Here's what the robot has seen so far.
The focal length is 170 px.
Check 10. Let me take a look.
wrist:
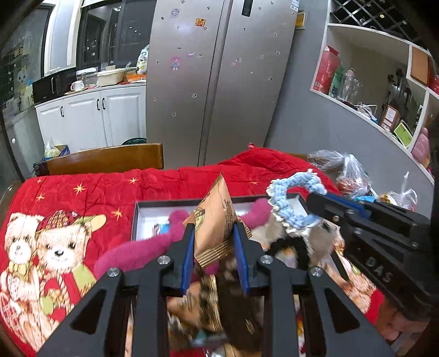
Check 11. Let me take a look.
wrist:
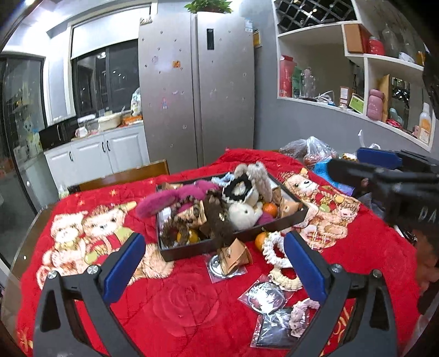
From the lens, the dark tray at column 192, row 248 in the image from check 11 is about 0.269 m away.
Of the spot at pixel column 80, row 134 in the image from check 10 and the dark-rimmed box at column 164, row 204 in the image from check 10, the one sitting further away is the spot at pixel column 80, row 134 in the image from check 10.
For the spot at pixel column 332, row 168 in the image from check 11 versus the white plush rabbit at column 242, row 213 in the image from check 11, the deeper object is the white plush rabbit at column 242, row 213 in the image from check 11.
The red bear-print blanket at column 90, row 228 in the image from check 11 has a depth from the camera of 0.329 m.
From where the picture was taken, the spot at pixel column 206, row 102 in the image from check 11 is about 1.169 m away.
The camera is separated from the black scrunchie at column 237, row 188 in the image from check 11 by 0.329 m.
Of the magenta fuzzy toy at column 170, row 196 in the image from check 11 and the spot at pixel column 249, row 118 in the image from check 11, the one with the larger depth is the spot at pixel column 249, row 118 in the image from check 11.
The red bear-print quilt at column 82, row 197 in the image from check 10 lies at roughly 0.263 m from the camera.
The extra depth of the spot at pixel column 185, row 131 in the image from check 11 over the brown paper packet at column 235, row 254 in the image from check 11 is 0.991 m.
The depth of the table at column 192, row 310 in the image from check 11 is 0.194 m.
